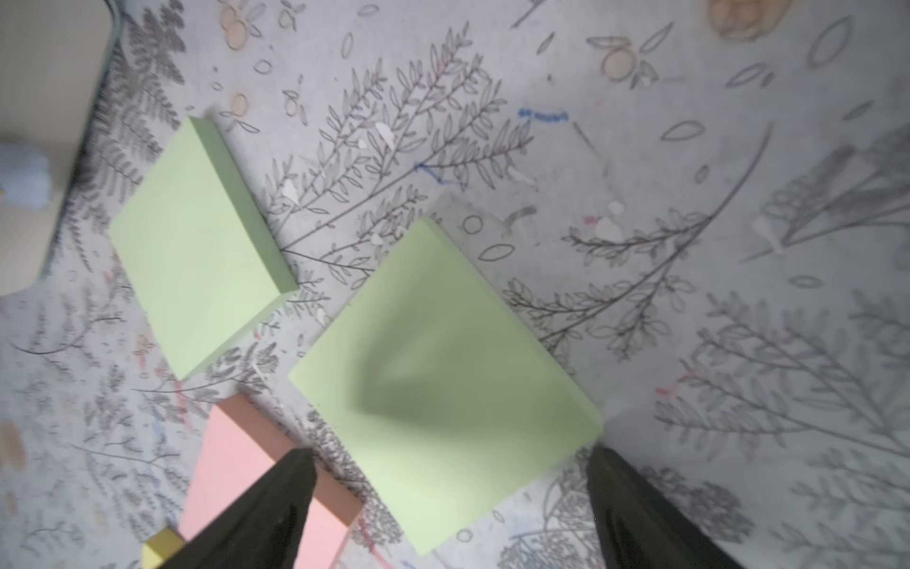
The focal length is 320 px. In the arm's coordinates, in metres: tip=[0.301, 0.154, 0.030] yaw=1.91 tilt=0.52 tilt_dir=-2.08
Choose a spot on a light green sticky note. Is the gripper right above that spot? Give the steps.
Light green sticky note: at (453, 409)
Going straight down, the gripper lands at: (464, 447)
Error right in the picture ≈ -0.004 m
Error up in the picture ≈ 0.011 m
Picture right, in the arm's axes = (cos(yaw), sin(yaw)) = (cos(1.91), sin(1.91)) = (-0.333, 0.943)
Picture up, in the arm's axes = (-sin(yaw), cos(yaw)) = (-0.943, -0.333)
Move = error right × picture right + error up × picture up = -0.004 × (-0.333, 0.943) + 0.011 × (-0.943, -0.333) = (-0.009, -0.007) m
Target = tip + move = (0.301, 0.154) + (-0.009, -0.007) = (0.292, 0.147) m
Distance to move = √((-0.009)² + (-0.007)²) = 0.011 m
Lined up (within 0.02 m)? 0.011 < 0.02, so yes
